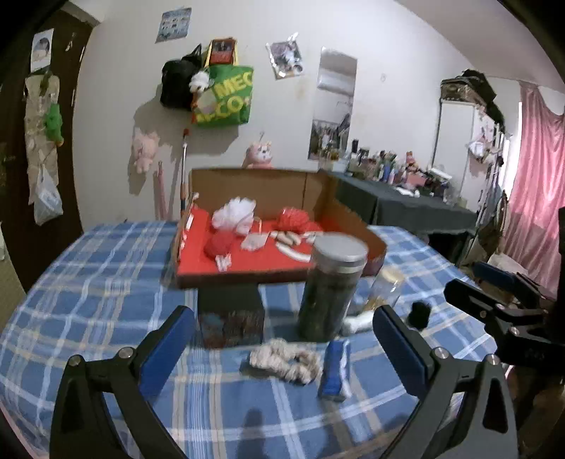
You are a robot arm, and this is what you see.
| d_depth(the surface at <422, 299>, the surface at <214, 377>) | 6 in |
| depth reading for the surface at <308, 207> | 23 in |
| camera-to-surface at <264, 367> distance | 7 in |
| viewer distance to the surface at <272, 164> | 54 in |
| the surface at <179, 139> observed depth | 45 in |
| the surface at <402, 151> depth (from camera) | 61 in |
